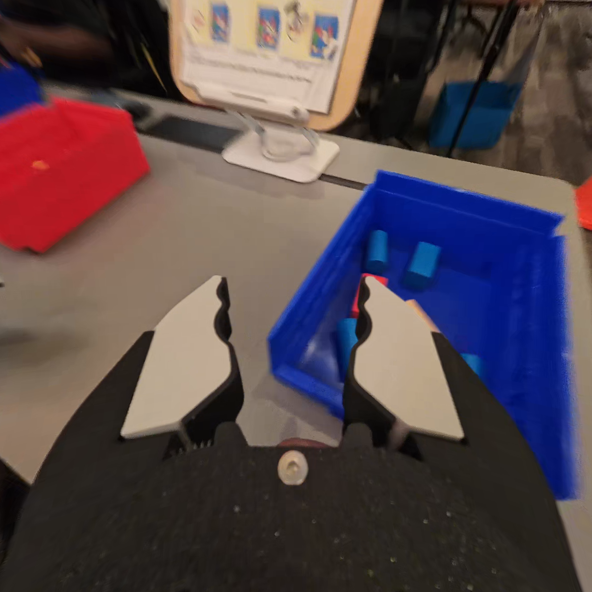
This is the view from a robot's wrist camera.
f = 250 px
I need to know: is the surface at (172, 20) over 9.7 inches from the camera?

Yes

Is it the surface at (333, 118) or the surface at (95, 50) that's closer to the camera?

The surface at (333, 118)

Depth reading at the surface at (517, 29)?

127 inches

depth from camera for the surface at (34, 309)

14 inches

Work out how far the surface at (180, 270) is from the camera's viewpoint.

15 inches

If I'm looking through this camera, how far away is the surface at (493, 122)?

62 inches

